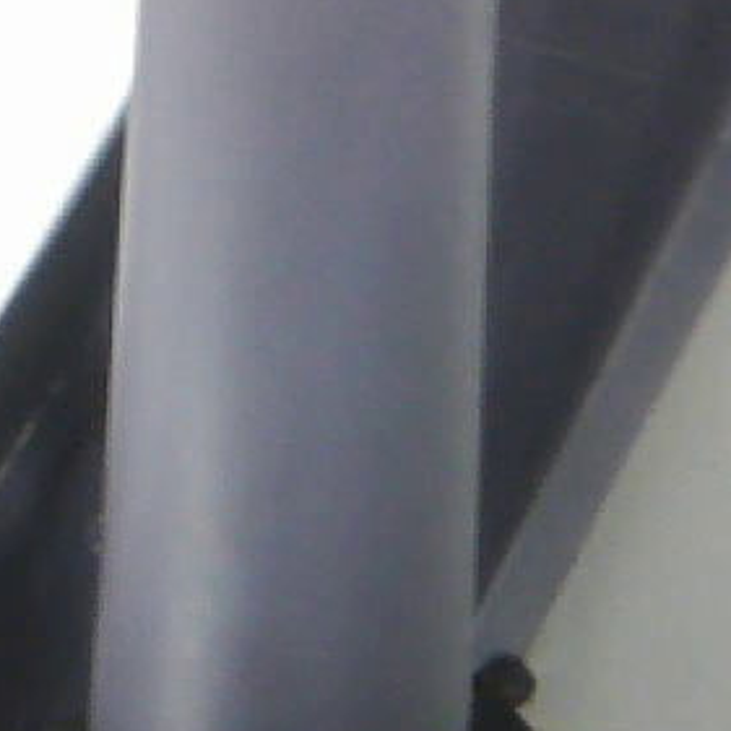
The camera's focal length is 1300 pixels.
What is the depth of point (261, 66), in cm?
9.2
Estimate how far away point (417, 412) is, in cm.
9.3
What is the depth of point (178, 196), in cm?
9.4
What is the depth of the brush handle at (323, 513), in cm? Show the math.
Physical span: about 2.8 cm
Opposite edges: (104, 503), (475, 520)
Span in the image = sqrt((475 - 104)^2 + (520 - 503)^2) = 371 px
Depth = focal length * physical span / span in the image = 1300 * 2.8 / 371 = 9.8 cm
